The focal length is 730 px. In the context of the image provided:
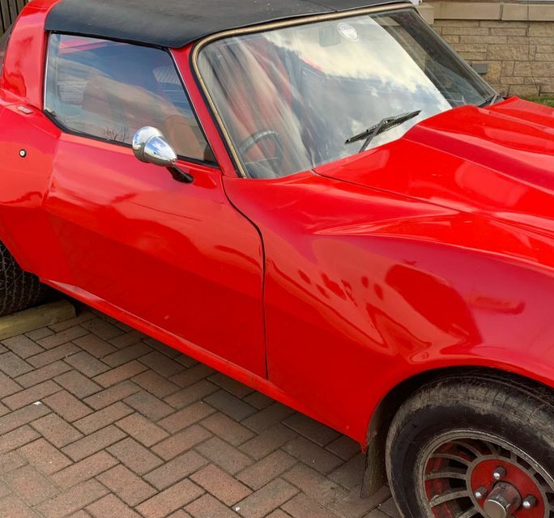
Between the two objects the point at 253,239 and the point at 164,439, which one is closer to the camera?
the point at 253,239

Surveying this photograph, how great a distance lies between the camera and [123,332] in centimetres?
396

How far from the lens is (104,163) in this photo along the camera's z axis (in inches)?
117

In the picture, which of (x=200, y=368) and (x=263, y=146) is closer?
(x=263, y=146)

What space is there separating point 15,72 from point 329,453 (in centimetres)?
232

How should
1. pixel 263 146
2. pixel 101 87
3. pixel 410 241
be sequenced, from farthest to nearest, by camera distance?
pixel 101 87
pixel 263 146
pixel 410 241

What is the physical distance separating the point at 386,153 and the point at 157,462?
5.02ft

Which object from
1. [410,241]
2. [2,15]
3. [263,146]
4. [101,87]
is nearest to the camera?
[410,241]

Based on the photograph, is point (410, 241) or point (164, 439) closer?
point (410, 241)

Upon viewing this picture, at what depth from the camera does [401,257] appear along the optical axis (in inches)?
85.0

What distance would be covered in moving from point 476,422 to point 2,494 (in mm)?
1824

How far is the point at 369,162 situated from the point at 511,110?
991 mm

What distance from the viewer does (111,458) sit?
2.97 m

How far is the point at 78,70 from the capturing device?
3271 mm

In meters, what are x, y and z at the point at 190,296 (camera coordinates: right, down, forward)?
(-0.33, 0.14, 2.76)

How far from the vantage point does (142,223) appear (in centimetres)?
282

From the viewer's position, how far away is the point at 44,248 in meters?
3.38

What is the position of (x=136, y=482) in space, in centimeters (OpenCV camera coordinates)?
(-55, 88, 283)

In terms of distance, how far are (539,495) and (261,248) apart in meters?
1.15

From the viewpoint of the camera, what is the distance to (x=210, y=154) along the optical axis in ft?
8.85

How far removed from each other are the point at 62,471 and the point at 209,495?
0.62m

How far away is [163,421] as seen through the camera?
320 centimetres

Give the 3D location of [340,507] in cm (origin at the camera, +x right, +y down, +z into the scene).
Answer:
(24, 93, 271)
